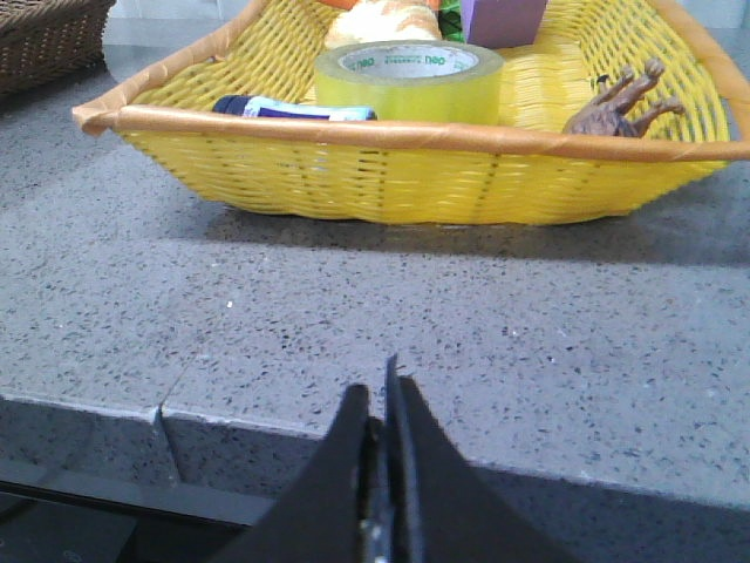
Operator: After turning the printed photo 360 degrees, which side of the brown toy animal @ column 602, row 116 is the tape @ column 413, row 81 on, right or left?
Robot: Left
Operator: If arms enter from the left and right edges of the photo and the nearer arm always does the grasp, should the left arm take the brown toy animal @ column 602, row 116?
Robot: No
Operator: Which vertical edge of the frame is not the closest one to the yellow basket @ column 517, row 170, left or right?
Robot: Left
